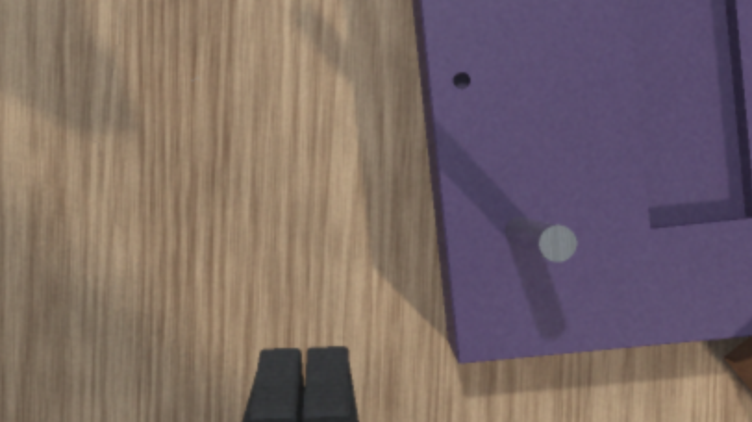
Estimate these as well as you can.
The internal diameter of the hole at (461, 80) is 0.4 cm.
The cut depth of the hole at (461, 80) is 0.4 cm.
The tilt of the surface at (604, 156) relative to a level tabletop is 0 deg.
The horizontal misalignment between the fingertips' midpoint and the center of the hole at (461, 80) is 7.5 cm.
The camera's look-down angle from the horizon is 88 deg.
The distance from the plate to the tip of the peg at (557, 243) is 3.7 cm.
